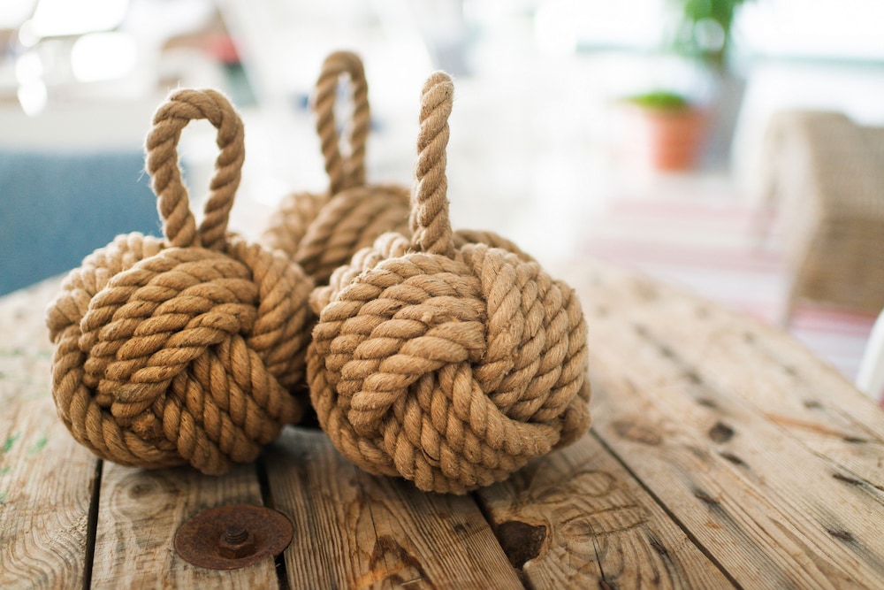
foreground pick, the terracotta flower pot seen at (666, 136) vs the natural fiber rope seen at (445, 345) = The natural fiber rope.
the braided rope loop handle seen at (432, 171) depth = 50 centimeters.
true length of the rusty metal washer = 6 centimeters.
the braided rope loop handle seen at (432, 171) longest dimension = 9 centimeters.
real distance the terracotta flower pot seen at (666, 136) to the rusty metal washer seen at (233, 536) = 230 centimeters.
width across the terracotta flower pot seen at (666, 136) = 21 centimeters.
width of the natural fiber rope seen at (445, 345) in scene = 14 centimeters.
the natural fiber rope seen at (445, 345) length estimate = 21 centimeters.
